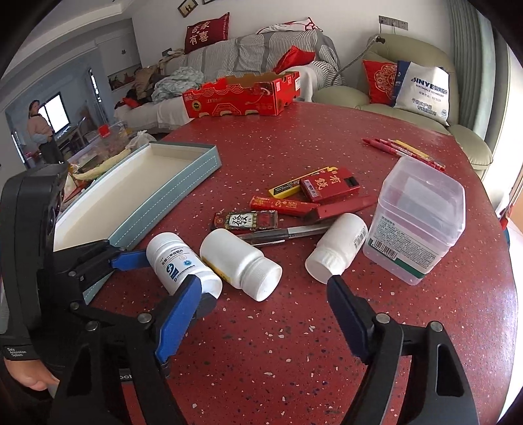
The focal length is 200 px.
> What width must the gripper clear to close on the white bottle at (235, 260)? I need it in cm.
3.2
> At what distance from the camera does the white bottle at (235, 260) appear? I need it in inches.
5.5
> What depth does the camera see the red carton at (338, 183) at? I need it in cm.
21.9
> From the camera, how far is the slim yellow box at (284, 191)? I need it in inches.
8.9
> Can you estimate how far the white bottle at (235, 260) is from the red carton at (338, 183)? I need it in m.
0.152
